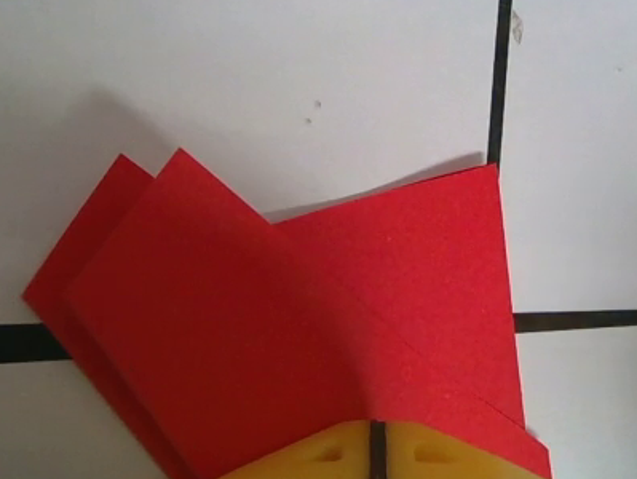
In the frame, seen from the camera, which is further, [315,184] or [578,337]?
[578,337]

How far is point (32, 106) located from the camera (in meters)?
0.07

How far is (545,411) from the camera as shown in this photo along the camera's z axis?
0.419 feet

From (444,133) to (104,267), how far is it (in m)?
0.06

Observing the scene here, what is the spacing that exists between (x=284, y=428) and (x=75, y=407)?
0.03 metres

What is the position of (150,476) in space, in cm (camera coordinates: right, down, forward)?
(-2.0, 2.8, 7.7)

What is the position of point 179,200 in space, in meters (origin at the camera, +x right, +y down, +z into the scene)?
(-0.016, -0.004, 0.073)

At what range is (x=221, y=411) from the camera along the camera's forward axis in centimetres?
7.8

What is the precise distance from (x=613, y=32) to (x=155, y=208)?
116mm

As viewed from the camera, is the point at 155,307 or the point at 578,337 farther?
the point at 578,337

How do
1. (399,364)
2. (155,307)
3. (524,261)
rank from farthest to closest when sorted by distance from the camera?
1. (524,261)
2. (399,364)
3. (155,307)

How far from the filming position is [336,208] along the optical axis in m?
0.09

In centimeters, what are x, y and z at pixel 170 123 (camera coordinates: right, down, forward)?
(-1.7, -1.4, 7.6)

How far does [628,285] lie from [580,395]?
1.22 inches

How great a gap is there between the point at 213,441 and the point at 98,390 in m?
0.01

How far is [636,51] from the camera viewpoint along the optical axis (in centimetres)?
14.4

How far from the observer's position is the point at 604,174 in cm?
13.8

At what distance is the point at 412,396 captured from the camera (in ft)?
0.32

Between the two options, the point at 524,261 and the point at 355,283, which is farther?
the point at 524,261

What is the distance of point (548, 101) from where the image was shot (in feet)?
0.40

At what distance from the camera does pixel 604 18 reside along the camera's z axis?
13.4 cm

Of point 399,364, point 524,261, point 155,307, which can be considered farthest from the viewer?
point 524,261

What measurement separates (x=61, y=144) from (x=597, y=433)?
0.13 meters
